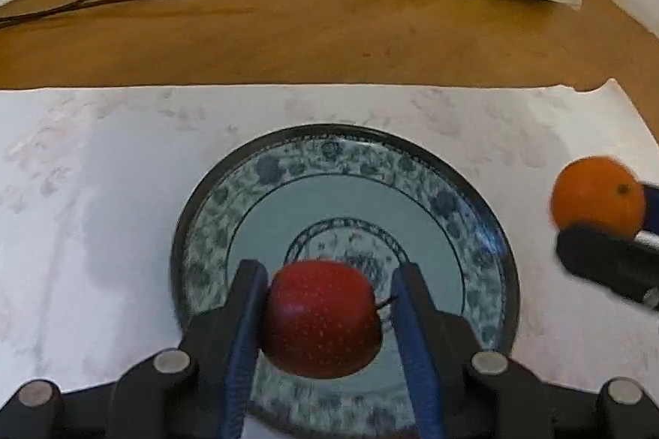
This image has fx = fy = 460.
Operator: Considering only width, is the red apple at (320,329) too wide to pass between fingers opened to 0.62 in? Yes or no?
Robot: Yes
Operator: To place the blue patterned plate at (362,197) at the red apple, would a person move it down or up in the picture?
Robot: Down
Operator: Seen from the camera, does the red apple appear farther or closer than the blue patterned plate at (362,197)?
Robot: Closer
